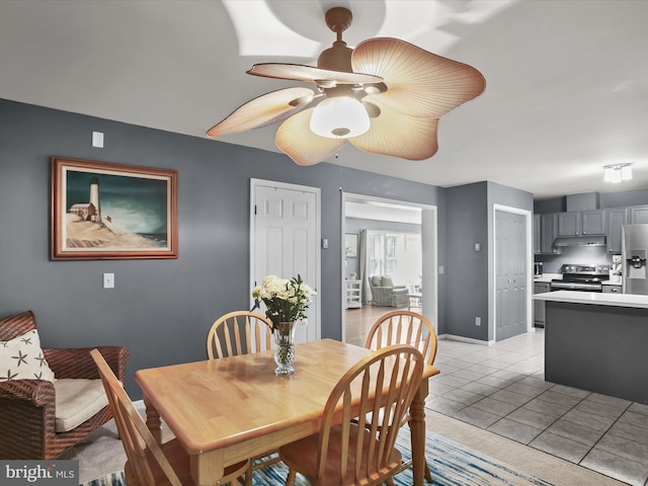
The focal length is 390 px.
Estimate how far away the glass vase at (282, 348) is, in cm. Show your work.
Edges: (284, 322), (284, 375)
True size ~ 26.6 cm
Apparent size = 375 - 322 = 53 px
Distance = focal length * true size / apparent size = 390 * 26.6 / 53 = 195.7 cm
